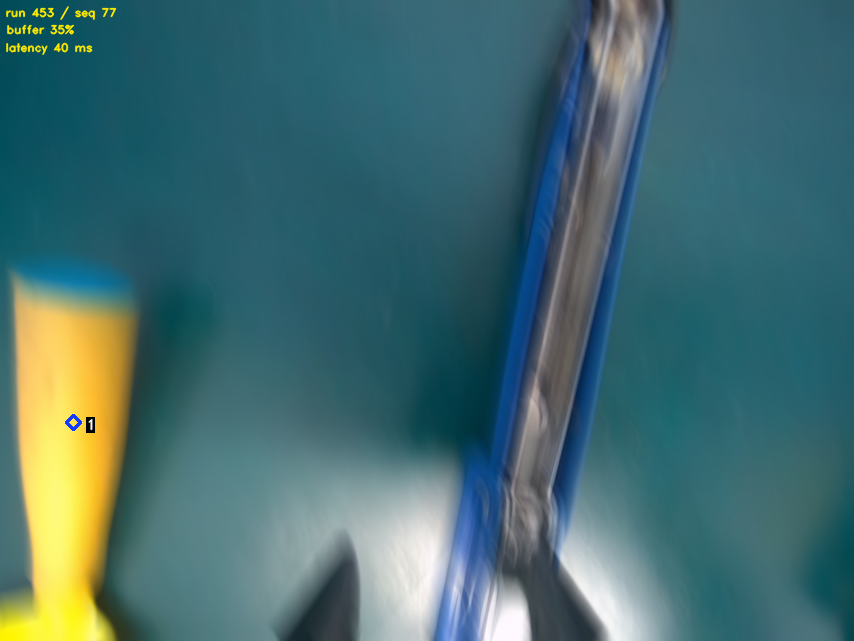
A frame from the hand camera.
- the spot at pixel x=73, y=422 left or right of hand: left
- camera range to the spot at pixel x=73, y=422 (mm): 105
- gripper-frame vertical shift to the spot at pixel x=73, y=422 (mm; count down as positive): -21
